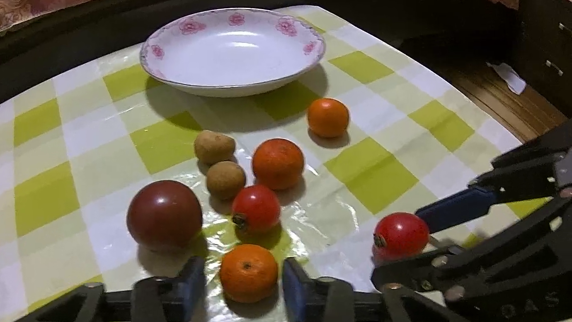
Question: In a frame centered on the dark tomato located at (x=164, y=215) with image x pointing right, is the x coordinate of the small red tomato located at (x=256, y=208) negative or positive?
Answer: Positive

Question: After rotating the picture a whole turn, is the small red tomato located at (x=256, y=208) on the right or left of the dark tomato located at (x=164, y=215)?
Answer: Right

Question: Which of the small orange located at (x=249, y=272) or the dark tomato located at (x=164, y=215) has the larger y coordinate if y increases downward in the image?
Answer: The small orange

